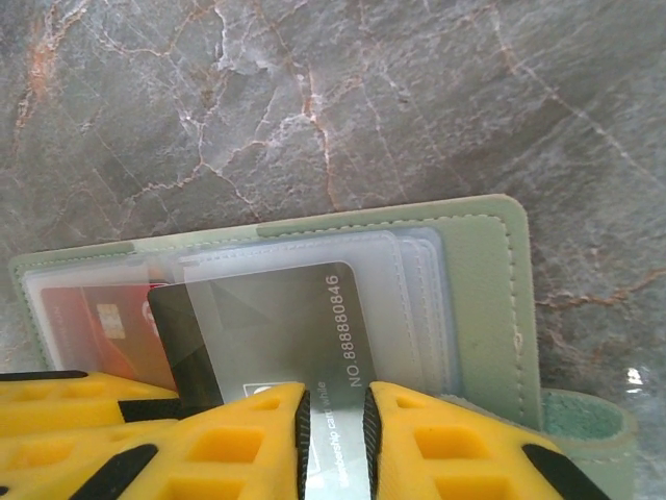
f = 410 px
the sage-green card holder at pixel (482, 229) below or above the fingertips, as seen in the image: Above.
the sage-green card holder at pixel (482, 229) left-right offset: Right by 3 centimetres.
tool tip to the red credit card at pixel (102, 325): 8 centimetres.
